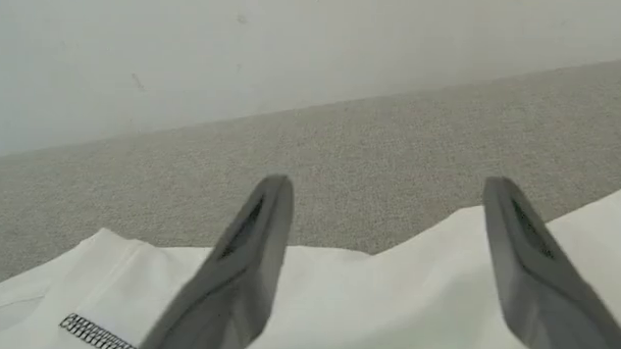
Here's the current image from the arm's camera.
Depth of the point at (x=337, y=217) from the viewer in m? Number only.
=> 0.269
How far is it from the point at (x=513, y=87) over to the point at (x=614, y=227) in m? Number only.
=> 0.179
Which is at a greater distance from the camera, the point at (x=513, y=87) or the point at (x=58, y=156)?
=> point at (x=58, y=156)
